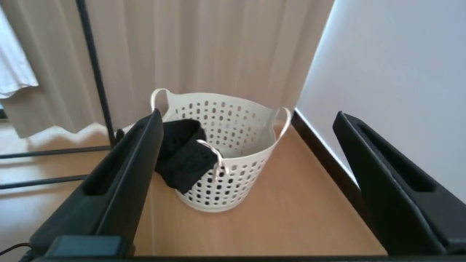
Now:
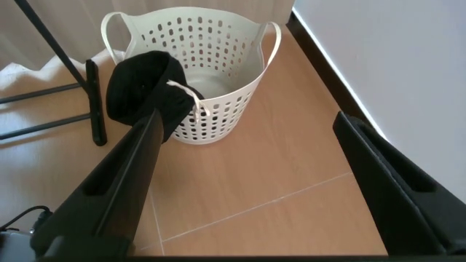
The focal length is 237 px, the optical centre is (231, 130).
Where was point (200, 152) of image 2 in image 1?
[209, 221]
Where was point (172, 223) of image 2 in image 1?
out of view
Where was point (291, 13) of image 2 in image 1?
[294, 112]
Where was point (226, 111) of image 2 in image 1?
[241, 175]
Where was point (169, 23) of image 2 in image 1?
[198, 104]
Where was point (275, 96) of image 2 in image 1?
[281, 176]
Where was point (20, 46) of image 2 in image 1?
[70, 110]
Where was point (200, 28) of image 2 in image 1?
[222, 111]
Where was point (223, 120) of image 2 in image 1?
[237, 185]
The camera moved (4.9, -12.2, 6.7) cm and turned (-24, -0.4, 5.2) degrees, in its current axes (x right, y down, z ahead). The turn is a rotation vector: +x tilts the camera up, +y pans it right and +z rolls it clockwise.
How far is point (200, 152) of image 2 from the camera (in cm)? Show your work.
Match in image 1: (209, 221)
Lens distortion: small
Without the rotation = (209, 221) rotated by (24, 0.4, -5.2) degrees = (216, 119)
Disparity in y = 119 - 152 = -33 px
Pixels from centre = 119 - 130 = -11 px
Depth = (focal length · move down - pixels from centre · move ahead) / disparity = (237 · (-12.2) - (-11) · 6.7) / (-33) = (-2891.4 - (-73.7)) / (-33) = -2817.7 / (-33) = 85.4 cm
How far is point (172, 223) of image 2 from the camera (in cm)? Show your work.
Match in image 1: out of view, so can't triangulate
Depth by eye ≈ 73.4 cm
